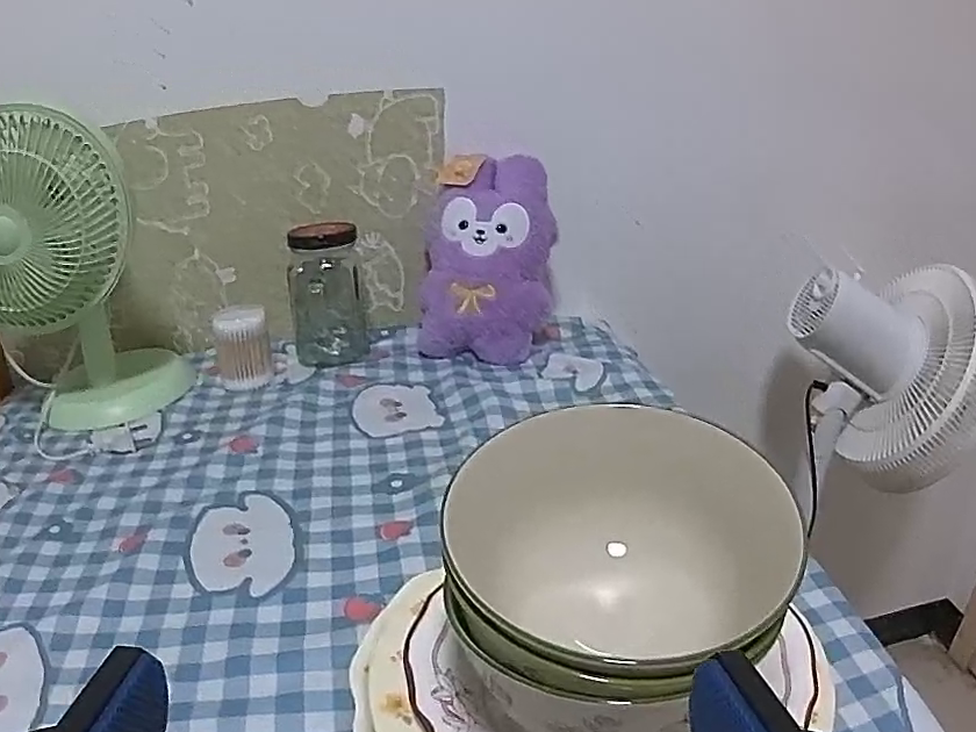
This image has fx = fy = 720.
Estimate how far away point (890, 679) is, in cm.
30.8
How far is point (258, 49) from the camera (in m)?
0.654
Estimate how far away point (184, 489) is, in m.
0.526
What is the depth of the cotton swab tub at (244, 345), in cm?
72.0
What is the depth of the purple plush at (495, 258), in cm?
73.7
